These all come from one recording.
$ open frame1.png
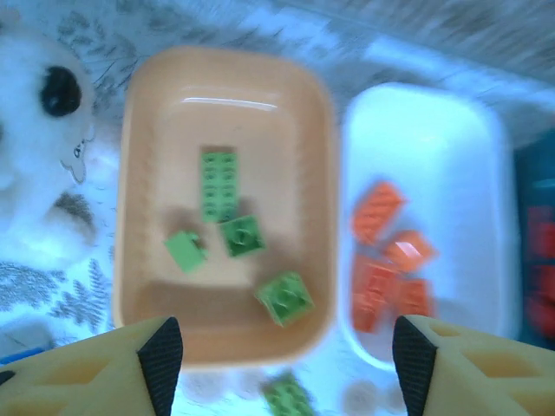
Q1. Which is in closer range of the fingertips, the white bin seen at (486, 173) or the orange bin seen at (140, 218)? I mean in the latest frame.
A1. the orange bin

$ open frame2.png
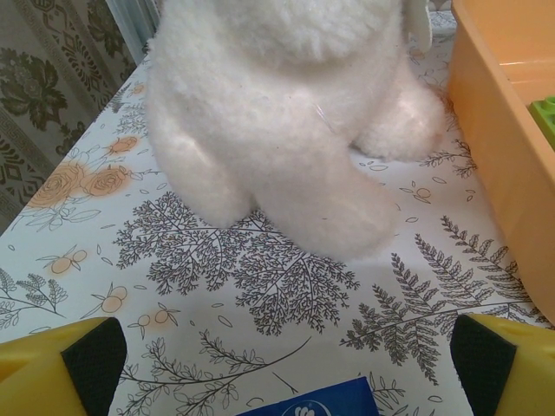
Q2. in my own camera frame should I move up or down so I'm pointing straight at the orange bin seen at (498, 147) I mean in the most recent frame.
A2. up

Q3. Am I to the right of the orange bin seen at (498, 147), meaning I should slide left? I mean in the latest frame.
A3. nope

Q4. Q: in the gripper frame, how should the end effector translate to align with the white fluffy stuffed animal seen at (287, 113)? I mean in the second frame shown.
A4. 1 mm to the right; 50 mm up

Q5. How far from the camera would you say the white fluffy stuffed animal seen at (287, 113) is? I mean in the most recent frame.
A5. 121 mm

